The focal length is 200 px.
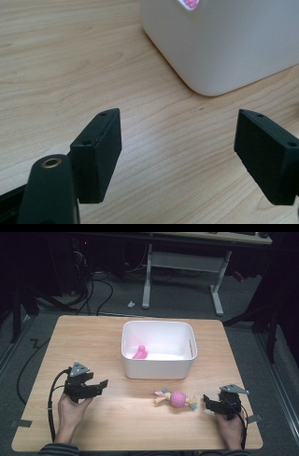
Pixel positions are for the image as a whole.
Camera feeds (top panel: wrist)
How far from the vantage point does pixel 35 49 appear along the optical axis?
24.6cm

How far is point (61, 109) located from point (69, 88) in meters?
0.028

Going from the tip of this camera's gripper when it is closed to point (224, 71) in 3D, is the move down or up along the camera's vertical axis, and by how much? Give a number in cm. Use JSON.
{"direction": "up", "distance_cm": 4.6}

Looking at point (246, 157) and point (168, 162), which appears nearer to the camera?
point (246, 157)

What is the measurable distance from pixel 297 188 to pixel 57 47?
0.884ft

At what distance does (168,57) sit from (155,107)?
0.208 ft

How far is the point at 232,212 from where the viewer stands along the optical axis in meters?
0.167

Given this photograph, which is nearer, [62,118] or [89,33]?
[62,118]

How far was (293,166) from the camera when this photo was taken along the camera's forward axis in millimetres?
67

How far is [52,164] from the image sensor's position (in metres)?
0.069

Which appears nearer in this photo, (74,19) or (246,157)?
(246,157)

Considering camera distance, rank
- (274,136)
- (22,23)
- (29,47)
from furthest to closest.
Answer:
(22,23), (29,47), (274,136)

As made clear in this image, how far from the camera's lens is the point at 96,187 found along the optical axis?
0.072 metres

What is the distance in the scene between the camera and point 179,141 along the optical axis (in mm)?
200

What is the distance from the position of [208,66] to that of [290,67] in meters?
0.173

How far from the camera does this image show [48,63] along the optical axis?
236mm

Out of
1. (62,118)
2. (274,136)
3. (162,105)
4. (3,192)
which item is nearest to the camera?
(274,136)

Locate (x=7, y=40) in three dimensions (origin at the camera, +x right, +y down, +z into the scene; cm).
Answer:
(-17.1, -8.6, 25.0)

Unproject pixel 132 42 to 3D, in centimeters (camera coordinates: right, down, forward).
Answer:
(-2.3, -9.3, 27.3)

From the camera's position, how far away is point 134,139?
0.643 ft

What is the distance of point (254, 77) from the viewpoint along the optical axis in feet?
0.760

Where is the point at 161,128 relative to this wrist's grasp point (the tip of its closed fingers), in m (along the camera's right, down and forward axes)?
(-0.003, 0.009, 0.093)

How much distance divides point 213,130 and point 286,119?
94mm

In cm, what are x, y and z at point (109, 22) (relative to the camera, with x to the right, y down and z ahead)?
(-5.6, -12.7, 29.2)

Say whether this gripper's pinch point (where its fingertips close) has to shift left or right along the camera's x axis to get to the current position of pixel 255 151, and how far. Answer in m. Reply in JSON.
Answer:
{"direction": "right", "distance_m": 0.030}

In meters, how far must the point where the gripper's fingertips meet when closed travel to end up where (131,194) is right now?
0.088
